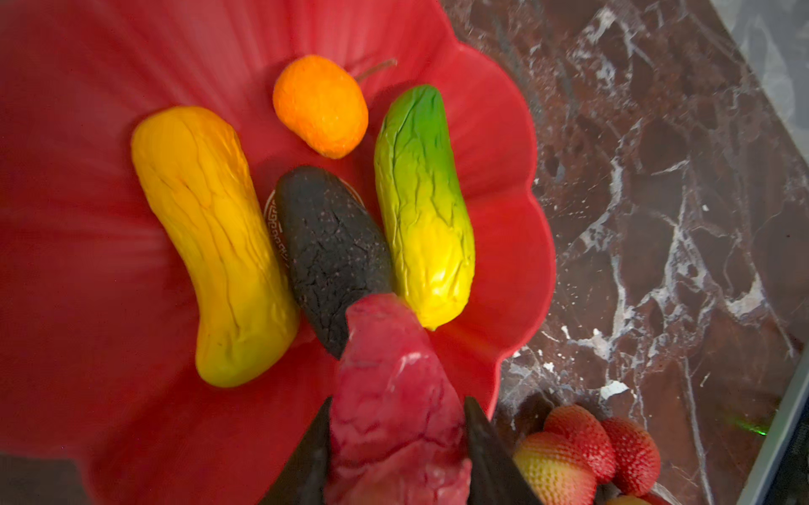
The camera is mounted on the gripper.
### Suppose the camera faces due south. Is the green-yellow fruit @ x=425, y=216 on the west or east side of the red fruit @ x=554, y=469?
east

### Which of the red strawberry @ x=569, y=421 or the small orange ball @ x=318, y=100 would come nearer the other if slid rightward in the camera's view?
the small orange ball

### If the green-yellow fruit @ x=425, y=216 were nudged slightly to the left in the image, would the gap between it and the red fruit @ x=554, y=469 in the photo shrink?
no

